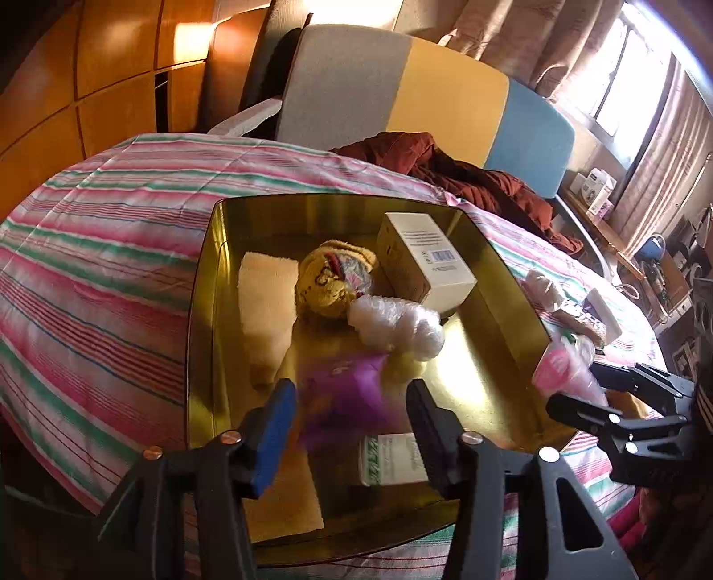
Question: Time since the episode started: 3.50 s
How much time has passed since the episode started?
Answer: 3.50 s

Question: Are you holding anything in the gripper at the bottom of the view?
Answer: No, the black jaws at the bottom are open with nothing gripped between them.

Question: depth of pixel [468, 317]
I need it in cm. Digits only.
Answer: 26.2

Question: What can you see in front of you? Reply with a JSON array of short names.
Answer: ["gold tray", "beige foam-like pieces", "yellow crumpled bundle", "white box", "bubble-wrapped item", "purple packet", "small white and green box", "striped tablecloth", "chair", "dark red cloth", "curtains", "window", "black gripper jaws"]

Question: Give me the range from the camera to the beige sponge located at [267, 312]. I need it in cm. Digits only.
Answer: 15.2

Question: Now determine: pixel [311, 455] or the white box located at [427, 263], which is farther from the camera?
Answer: white box located at [427, 263]

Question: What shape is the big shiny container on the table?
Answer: It is roughly rectangular with rounded corners and raised sides.

